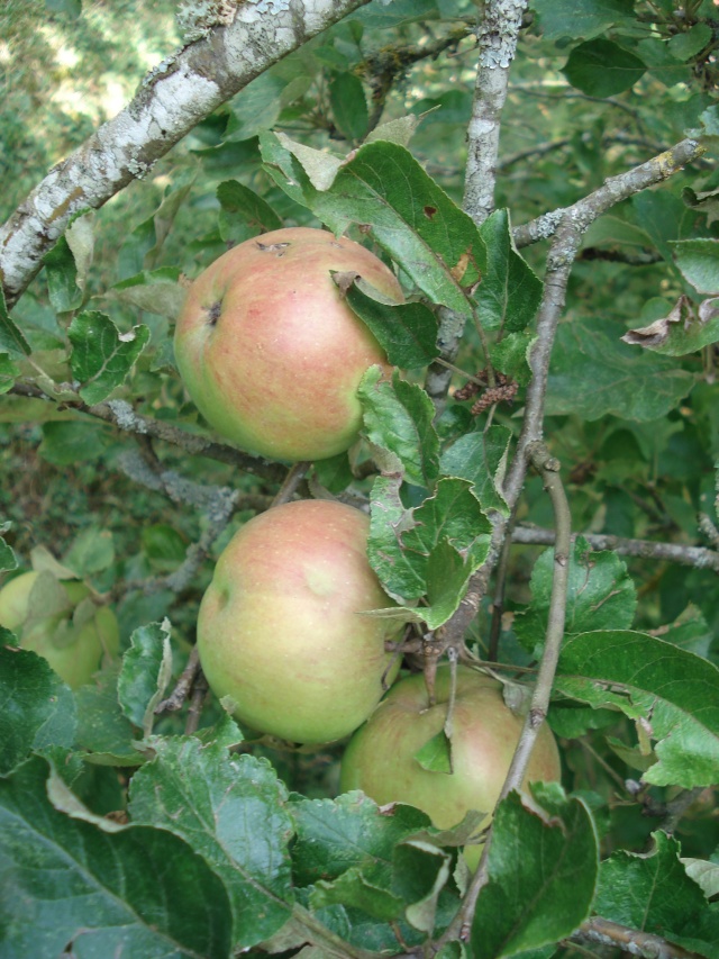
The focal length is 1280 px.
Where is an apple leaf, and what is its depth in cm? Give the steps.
Pixel: (392, 214)
Edge pixels: (266, 133), (482, 274)
Size in the image = √((482 − 266)² + (274 − 133)²) = 258 px
Real size ≈ 7.7 cm
Depth = focal length × real size ÷ size in the image = 1280 × 7.7 ÷ 258 = 38.2 cm
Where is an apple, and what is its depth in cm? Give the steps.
Pixel: (297, 624)
Edge pixels: (297, 500), (297, 741)
Size in the image = 741 − 500 = 241 px
Real size ≈ 7.3 cm
Depth = focal length × real size ÷ size in the image = 1280 × 7.3 ÷ 241 = 38.8 cm
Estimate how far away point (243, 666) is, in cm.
38.3
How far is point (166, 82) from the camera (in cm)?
40.7
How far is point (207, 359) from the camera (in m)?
0.41
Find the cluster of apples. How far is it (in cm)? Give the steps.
Pixel: (315, 548)
Edge pixels: (238, 246), (440, 826)
Size in the image = √((440 − 238)² + (826 − 246)²) = 614 px
Real size ≈ 19.1 cm
Depth = focal length × real size ÷ size in the image = 1280 × 19.1 ÷ 614 = 39.8 cm
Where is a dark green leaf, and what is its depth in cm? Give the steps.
Pixel: (224, 824)
Edge pixels: (165, 739), (287, 919)
Size in the image = √((287 − 165)² + (919 − 739)²) = 217 px
Real size ≈ 5.7 cm
Depth = focal length × real size ÷ size in the image = 1280 × 5.7 ÷ 217 = 33.6 cm
